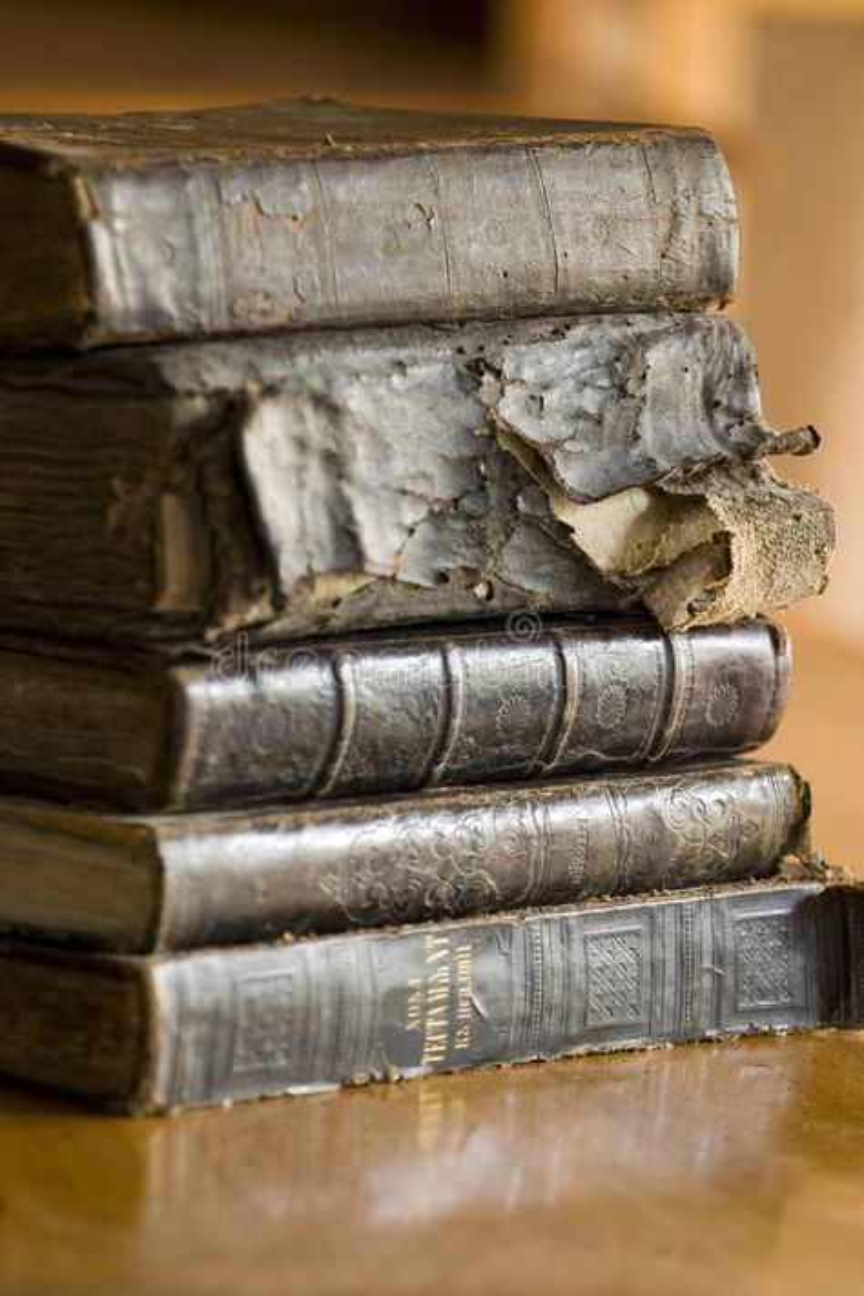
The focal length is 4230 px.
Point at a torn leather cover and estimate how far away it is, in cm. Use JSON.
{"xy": [704, 542], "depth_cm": 113.2}
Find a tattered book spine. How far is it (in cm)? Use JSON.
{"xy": [494, 992], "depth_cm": 110.3}
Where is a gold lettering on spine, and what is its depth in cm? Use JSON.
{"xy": [442, 999], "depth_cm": 109.3}
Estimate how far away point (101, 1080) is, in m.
1.046
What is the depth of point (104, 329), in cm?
103.4
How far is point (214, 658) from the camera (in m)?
1.049
